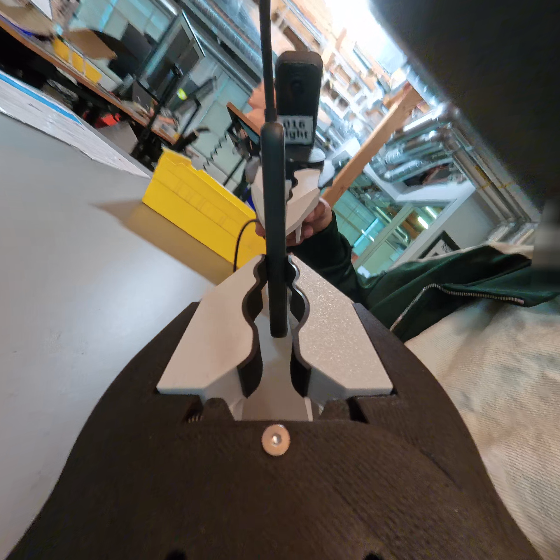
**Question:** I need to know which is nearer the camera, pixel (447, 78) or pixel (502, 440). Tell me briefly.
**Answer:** Between pixel (447, 78) and pixel (502, 440), the lens is nearest to pixel (502, 440).

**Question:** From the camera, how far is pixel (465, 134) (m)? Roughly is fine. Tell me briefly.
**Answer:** The depth of pixel (465, 134) is 2.2 meters.

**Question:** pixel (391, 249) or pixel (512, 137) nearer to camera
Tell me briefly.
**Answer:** Checking pixel (391, 249) against pixel (512, 137), the one with less depth is pixel (512, 137).

